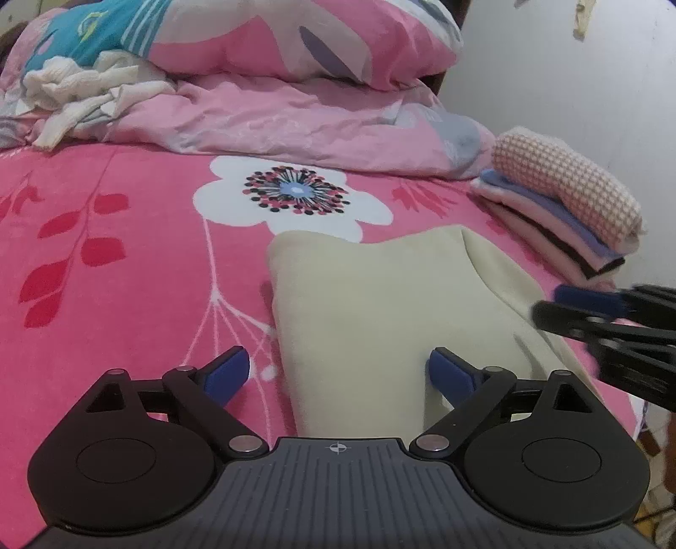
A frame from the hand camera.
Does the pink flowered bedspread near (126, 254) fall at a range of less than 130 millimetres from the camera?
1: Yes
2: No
2
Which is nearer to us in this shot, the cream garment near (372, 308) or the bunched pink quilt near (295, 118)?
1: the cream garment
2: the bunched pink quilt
1
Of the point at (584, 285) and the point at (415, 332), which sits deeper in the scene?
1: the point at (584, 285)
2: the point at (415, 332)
1
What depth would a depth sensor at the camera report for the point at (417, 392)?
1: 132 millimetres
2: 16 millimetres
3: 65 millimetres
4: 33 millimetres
1
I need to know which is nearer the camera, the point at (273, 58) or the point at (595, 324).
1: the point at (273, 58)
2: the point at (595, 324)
2
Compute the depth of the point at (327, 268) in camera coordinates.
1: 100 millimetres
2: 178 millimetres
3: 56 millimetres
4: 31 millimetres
2
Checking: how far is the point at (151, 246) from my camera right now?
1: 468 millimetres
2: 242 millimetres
2
